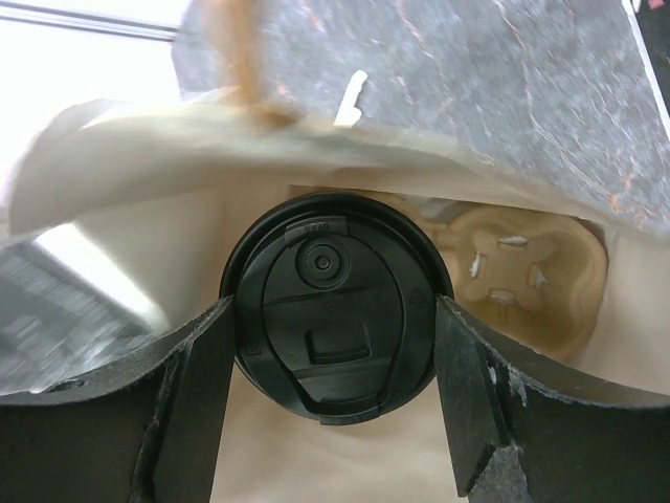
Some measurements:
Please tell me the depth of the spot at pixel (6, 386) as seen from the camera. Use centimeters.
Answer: The depth is 10.2 cm.
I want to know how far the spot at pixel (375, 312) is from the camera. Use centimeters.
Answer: 14.6 cm, roughly.
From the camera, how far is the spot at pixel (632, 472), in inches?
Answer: The depth is 2.1 in.
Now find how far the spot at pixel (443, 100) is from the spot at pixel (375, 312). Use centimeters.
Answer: Around 28.3 cm, point to point.
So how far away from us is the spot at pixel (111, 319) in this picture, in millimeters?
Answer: The camera is 113 mm from the spot at pixel (111, 319).
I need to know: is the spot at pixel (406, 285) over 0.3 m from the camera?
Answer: no
